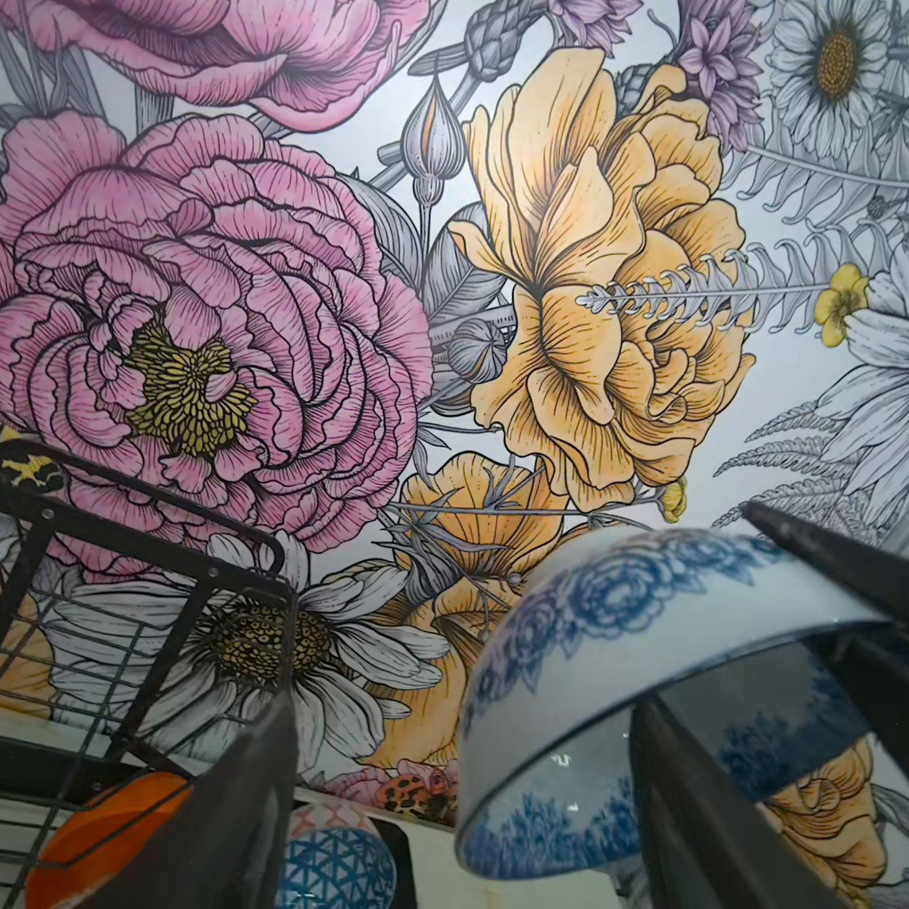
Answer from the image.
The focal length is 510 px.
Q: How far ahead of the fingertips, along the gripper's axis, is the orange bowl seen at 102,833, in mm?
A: I'd say 116 mm.
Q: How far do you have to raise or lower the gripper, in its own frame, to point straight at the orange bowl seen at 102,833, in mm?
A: Move 248 mm down.
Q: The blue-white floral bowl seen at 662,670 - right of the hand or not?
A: Yes.
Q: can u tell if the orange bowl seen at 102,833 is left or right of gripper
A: Pretty sure it's left.
